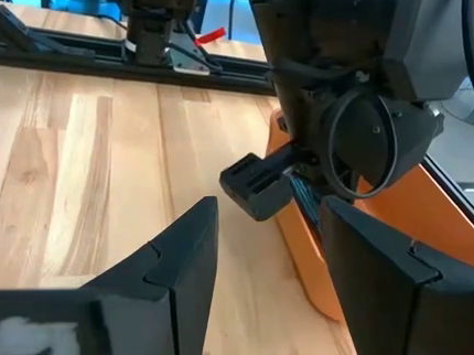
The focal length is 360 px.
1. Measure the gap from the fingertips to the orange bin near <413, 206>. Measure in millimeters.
about 281 mm
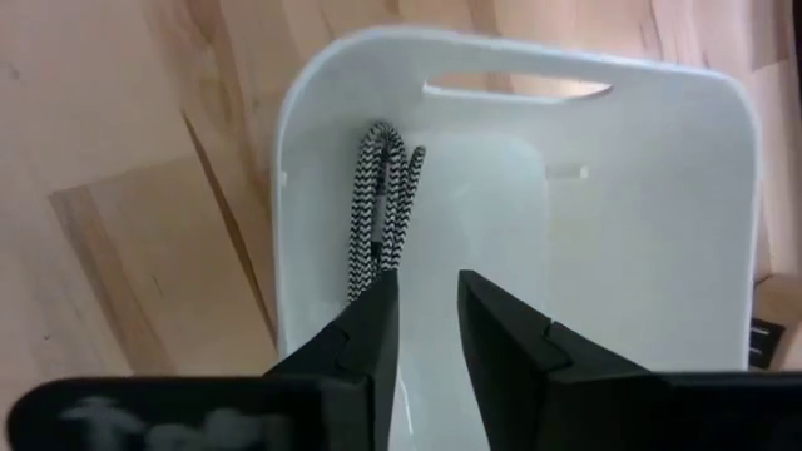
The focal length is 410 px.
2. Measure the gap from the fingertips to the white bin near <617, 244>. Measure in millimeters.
about 90 mm
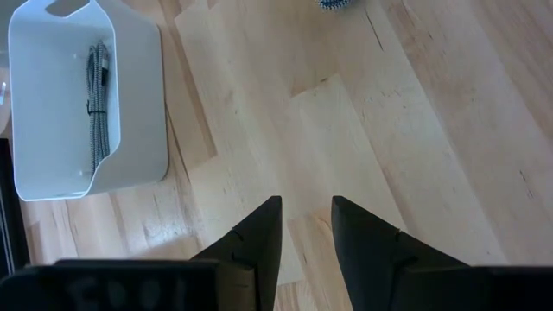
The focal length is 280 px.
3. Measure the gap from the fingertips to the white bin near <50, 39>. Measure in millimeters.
about 365 mm
